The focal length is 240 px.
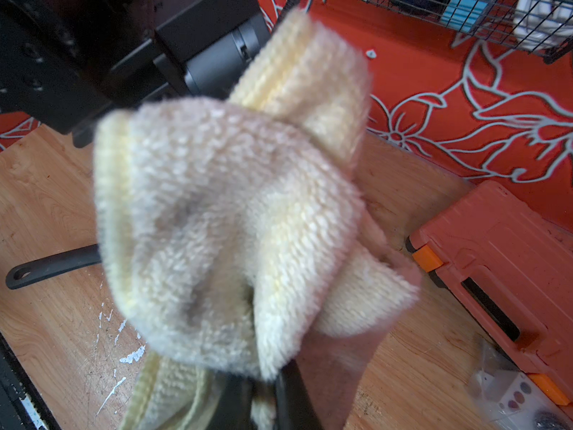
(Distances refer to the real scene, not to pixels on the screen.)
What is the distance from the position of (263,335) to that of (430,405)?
0.41m

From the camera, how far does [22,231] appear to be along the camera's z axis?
0.41 m

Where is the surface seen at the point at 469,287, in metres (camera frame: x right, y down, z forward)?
(0.273, 0.102, 0.395)

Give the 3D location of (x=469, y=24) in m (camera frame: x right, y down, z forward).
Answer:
(0.185, -0.182, 0.261)

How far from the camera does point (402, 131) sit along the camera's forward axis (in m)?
0.55

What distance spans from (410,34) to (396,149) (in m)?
0.20

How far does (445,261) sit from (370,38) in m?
0.39

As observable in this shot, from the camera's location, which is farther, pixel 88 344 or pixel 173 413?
pixel 88 344

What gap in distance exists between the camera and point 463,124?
0.47 metres

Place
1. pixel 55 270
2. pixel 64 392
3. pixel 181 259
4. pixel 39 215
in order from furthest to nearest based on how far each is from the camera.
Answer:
1. pixel 39 215
2. pixel 64 392
3. pixel 55 270
4. pixel 181 259

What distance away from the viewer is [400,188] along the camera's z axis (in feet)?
1.67

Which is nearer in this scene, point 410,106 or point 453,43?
point 453,43

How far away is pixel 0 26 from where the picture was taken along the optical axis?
0.257 feet

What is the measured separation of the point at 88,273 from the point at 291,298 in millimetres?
486

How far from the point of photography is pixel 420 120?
512 millimetres

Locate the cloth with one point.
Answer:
[225, 224]

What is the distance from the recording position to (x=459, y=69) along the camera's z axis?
0.42 meters

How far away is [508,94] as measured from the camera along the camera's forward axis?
409 millimetres
